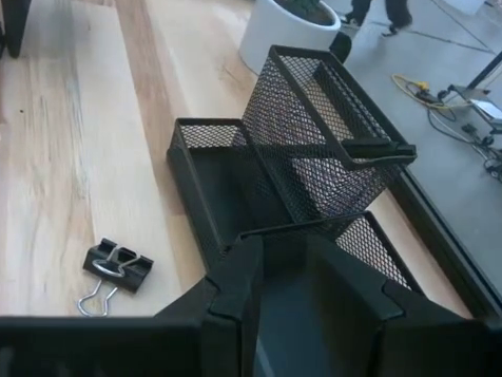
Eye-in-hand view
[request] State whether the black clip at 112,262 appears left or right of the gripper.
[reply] left
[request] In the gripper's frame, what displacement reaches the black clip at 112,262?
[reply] left by 8.7 centimetres; down by 4.7 centimetres; forward by 6.3 centimetres
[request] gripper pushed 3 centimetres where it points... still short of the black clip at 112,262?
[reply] yep
